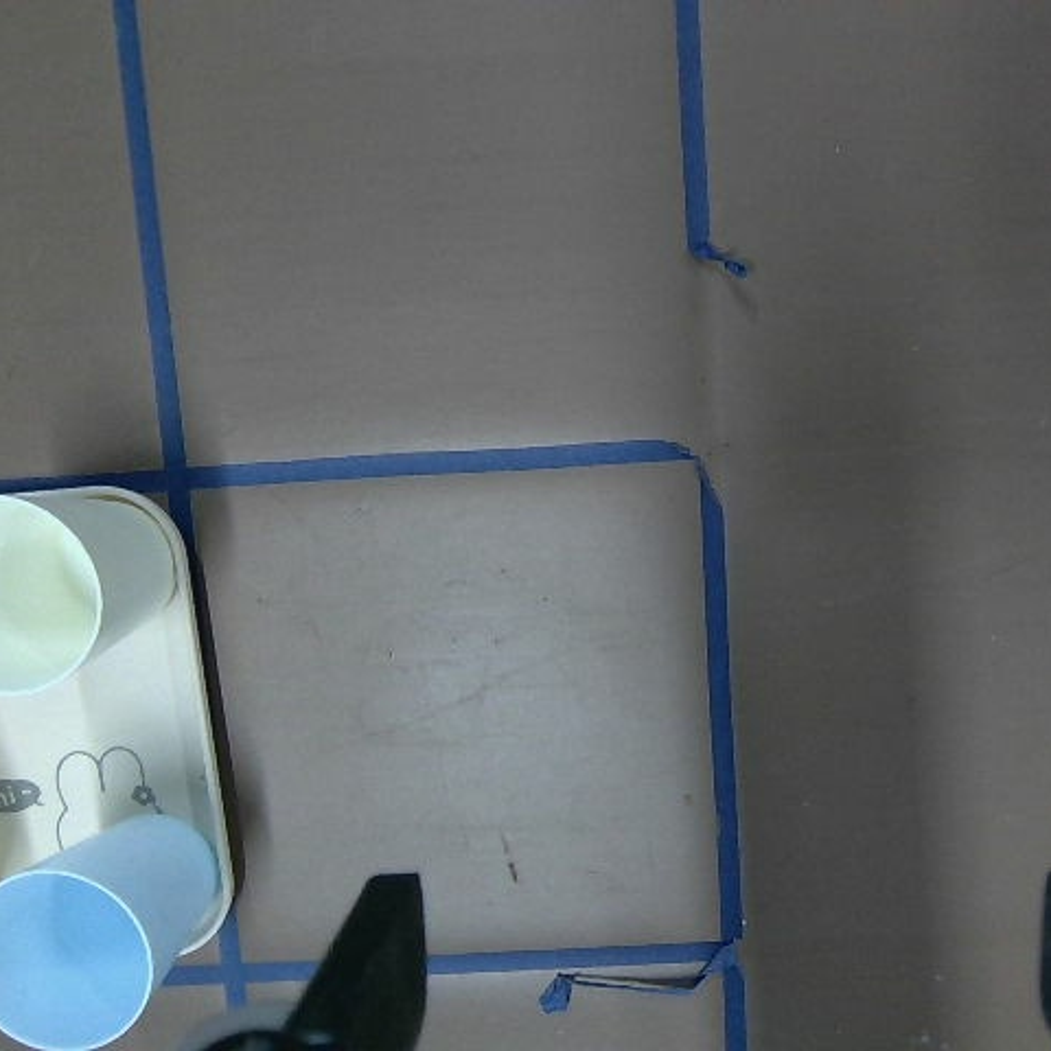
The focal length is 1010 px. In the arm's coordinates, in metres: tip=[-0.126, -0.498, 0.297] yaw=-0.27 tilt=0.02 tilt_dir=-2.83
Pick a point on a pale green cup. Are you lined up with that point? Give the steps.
Pale green cup: pixel (25, 594)
Where the gripper would land: (702, 579)
Offset right in the image ≈ -0.310 m
Offset up in the image ≈ -0.006 m
Image right, in the arm's axes = (cos(yaw), sin(yaw)) = (cos(-0.27), sin(-0.27)) = (0.964, -0.267)
Image up, in the arm's axes = (-sin(yaw), cos(yaw)) = (0.267, 0.964)
Move = offset right · image right + offset up · image up = -0.310 · (0.964, -0.267) + (-0.006) · (0.267, 0.964) = (-0.300, 0.077) m
Target = tip + move = (-0.126, -0.498) + (-0.300, 0.077) = (-0.426, -0.421) m
Length of the move = √((-0.300)² + 0.077²) = 0.310 m
Lined up (within 0.02 m)? 0.310 ≥ 0.02, so no
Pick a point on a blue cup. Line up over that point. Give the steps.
Blue cup: pixel (79, 953)
Where the gripper would land: (702, 579)
Offset right in the image ≈ -0.272 m
Offset up in the image ≈ -0.157 m
Image right, in the arm's axes = (cos(yaw), sin(yaw)) = (cos(-0.27), sin(-0.27)) = (0.964, -0.267)
Image up, in the arm's axes = (-sin(yaw), cos(yaw)) = (0.267, 0.964)
Move = offset right · image right + offset up · image up = -0.272 · (0.964, -0.267) + (-0.157) · (0.267, 0.964) = (-0.304, -0.079) m
Target = tip + move = (-0.126, -0.498) + (-0.304, -0.079) = (-0.430, -0.577) m
Length of the move = √((-0.304)² + (-0.079)²) = 0.314 m
Lined up before the move (within 0.02 m)? 0.314 ≥ 0.02, so no
